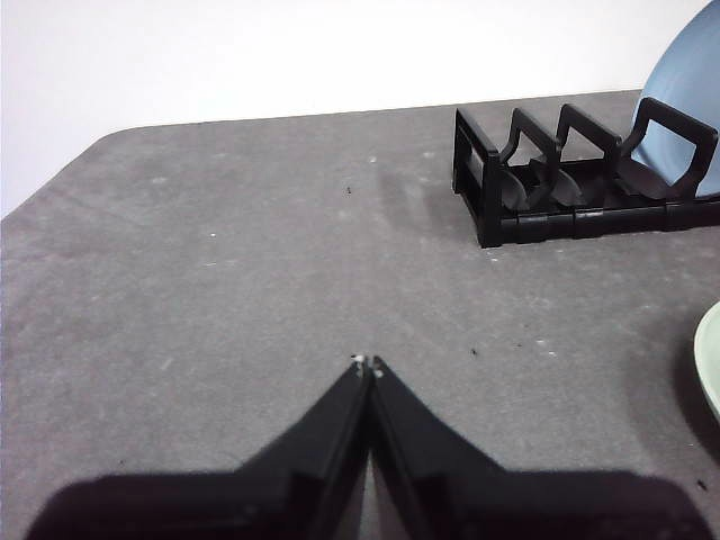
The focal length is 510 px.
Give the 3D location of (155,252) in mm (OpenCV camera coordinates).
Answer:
(-178, -15, 429)

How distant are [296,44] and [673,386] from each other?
0.626m

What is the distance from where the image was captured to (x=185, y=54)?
70.3 centimetres

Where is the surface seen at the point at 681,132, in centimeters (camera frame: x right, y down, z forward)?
(25.0, -11.1, 41.0)

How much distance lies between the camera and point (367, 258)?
1.326 feet

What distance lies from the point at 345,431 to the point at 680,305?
0.318 m

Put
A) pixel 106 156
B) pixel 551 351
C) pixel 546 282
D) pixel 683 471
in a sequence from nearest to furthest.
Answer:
pixel 683 471, pixel 551 351, pixel 546 282, pixel 106 156

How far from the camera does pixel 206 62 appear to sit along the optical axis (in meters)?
0.709

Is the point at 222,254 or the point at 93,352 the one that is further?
the point at 222,254

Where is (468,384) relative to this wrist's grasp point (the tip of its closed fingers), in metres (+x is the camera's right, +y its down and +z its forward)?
(0.056, 0.037, 0.154)

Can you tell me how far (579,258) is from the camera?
0.387 metres

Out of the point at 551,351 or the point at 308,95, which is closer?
the point at 551,351

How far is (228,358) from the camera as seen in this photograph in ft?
1.033

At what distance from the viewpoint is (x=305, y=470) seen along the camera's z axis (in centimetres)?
7.8

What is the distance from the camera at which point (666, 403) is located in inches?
10.54

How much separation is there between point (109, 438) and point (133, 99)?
60.1 cm

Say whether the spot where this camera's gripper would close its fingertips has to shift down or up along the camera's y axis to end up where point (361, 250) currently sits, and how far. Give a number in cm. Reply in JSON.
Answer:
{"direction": "up", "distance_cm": 4.4}

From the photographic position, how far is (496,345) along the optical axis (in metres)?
0.311

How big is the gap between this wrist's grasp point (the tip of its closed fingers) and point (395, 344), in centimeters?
18.6

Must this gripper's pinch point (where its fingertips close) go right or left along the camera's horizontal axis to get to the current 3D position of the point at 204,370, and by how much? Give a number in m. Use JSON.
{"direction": "left", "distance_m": 0.098}

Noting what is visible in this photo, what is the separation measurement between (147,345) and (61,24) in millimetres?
573

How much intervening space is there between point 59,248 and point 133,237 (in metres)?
0.062

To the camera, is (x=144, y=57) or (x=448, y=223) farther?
(x=144, y=57)

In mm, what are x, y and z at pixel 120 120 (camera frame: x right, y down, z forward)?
(-358, -217, 743)

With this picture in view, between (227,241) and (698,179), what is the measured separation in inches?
14.85

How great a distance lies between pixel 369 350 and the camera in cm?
31.5

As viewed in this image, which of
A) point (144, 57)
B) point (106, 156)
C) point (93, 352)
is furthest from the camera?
point (144, 57)
